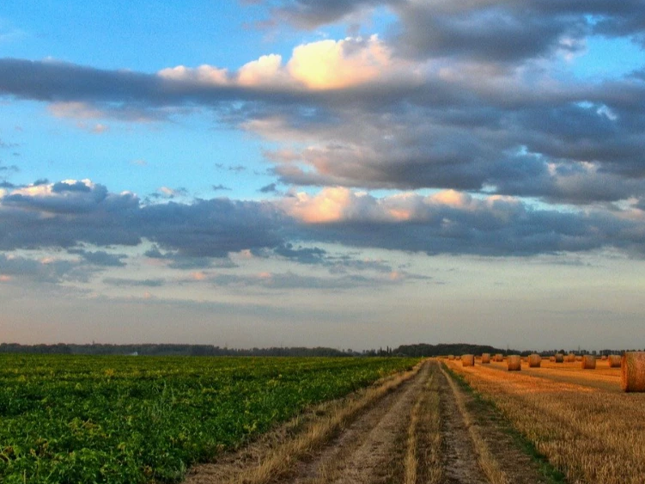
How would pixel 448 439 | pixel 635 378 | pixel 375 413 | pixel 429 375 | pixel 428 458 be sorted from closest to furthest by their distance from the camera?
1. pixel 428 458
2. pixel 448 439
3. pixel 375 413
4. pixel 635 378
5. pixel 429 375

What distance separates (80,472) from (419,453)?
23.2 feet

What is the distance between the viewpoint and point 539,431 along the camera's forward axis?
19.0 meters

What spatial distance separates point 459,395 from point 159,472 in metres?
25.4

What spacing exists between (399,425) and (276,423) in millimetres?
3392

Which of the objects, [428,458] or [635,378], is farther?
[635,378]

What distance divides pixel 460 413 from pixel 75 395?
561 inches

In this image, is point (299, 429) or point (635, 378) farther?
point (635, 378)

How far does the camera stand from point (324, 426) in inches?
856

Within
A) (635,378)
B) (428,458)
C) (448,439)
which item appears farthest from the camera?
(635,378)

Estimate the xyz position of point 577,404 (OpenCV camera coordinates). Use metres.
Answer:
(8.60, 5.49, 27.20)

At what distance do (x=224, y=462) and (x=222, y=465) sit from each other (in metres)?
0.51

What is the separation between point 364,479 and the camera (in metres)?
14.0

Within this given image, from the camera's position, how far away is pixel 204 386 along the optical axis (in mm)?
38112

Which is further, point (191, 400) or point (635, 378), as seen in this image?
point (635, 378)

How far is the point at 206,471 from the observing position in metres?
15.2

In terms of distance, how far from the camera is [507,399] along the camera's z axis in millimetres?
31188

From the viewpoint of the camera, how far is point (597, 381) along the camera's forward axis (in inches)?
1900

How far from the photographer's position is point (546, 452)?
51.8ft

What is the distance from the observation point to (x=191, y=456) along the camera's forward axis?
16.2 metres

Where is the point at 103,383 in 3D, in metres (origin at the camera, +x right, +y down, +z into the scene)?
(-9.90, 6.52, 39.06)

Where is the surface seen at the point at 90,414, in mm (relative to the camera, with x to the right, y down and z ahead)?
(-6143, 4646, 22885)

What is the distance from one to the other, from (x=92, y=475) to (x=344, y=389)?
1054 inches
